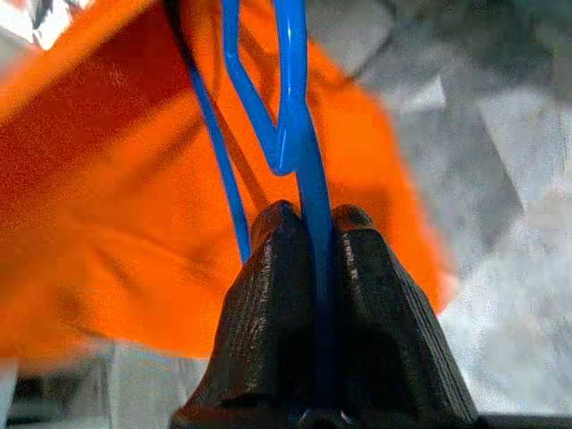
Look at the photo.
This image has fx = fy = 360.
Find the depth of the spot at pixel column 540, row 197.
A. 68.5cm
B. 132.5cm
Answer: A
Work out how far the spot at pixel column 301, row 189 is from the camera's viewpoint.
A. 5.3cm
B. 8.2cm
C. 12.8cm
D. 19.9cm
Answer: B
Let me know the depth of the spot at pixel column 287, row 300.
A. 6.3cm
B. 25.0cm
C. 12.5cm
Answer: A
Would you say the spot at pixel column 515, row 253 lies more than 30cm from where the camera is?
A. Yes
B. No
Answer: A
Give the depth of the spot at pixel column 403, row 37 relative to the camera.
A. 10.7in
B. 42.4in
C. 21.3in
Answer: B
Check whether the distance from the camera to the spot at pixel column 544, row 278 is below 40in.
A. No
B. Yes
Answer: B
